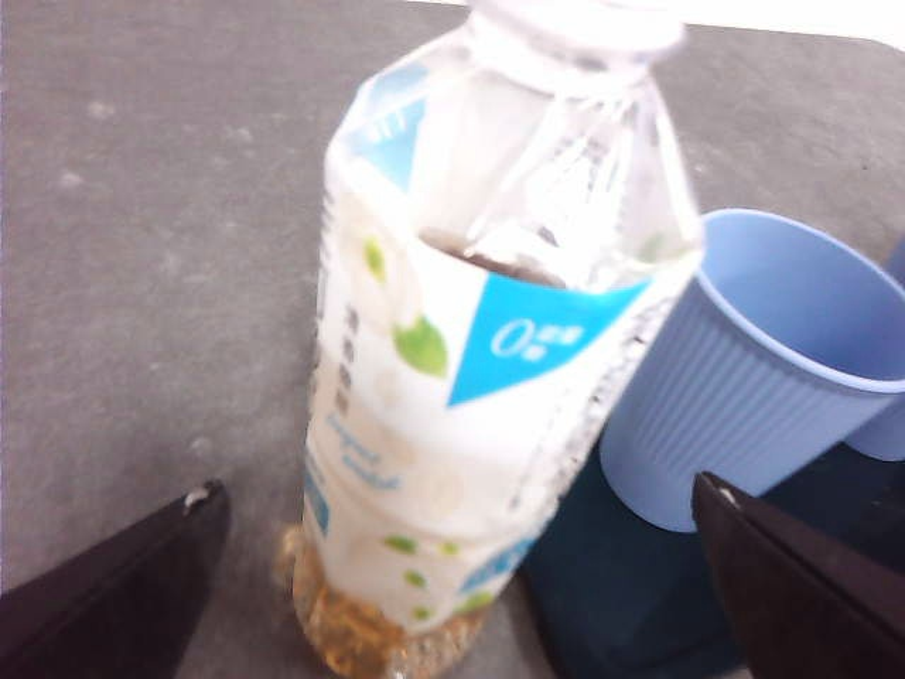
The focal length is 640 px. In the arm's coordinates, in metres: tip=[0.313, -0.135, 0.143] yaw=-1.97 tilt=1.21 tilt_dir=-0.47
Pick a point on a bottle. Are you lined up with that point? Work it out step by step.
Bottle: at (467, 355)
Where the gripper would land if lowered vertically: (468, 494)
Error right in the image: about -0.007 m
Error up in the image: about -0.001 m
Image right, in the arm's axes = (cos(yaw), sin(yaw)) = (cos(-1.97), sin(-1.97)) = (-0.389, -0.921)
Image up, in the arm's axes = (-sin(yaw), cos(yaw)) = (0.921, -0.389)
Move = error right * image right + error up * image up = -0.007 * (-0.389, -0.921) + (-0.001) * (0.921, -0.389) = (0.002, 0.007) m
Goal = tip + move = (0.313, -0.135) + (0.002, 0.007) = (0.315, -0.128) m
Length of the move = sqrt(0.002^2 + 0.007^2) = 0.007 m
Lined up (within 0.02 m)? 0.007 < 0.02, so yes
